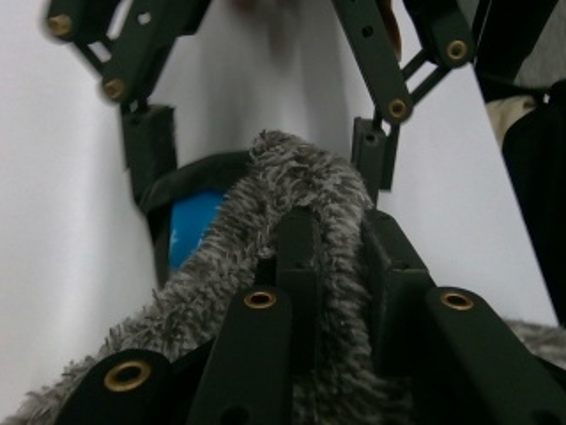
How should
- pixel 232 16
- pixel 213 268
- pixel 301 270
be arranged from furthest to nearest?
1. pixel 232 16
2. pixel 213 268
3. pixel 301 270

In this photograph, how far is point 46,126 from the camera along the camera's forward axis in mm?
180

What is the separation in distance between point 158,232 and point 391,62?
0.095 m

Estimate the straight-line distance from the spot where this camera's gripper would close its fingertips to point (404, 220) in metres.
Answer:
0.058

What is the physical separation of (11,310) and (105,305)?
0.120ft

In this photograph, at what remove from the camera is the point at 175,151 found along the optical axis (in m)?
0.144

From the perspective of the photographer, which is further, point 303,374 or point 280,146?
point 280,146

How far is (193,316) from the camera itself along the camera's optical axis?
0.093 meters

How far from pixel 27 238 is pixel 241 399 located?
15.3 centimetres

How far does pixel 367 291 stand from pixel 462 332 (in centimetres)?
2.5

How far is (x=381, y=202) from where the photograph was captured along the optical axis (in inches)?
6.32

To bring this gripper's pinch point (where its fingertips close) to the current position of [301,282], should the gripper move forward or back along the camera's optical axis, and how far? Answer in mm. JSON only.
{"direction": "back", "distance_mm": 39}

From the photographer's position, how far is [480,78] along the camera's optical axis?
0.384 m

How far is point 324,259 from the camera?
0.085 metres

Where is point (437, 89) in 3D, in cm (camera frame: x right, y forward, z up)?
(7.4, 17.8, 5.8)

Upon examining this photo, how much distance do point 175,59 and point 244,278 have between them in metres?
0.139

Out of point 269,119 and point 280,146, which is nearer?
point 280,146

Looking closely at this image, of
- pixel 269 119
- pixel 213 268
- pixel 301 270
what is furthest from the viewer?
pixel 269 119

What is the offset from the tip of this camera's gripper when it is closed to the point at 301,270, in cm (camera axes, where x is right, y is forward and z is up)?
(-1.2, -3.9, -0.4)

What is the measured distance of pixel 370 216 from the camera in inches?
3.62

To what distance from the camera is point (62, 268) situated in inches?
6.20

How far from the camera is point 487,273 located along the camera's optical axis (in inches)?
5.84

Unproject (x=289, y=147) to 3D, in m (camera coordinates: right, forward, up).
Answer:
(0.002, 0.104, 0.018)

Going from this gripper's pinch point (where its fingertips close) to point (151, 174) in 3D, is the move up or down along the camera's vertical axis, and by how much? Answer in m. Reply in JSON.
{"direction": "up", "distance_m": 0.019}

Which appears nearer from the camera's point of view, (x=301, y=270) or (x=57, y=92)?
(x=301, y=270)

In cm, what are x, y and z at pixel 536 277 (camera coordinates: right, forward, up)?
(10.1, 14.7, -2.6)

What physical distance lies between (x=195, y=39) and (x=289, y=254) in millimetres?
157
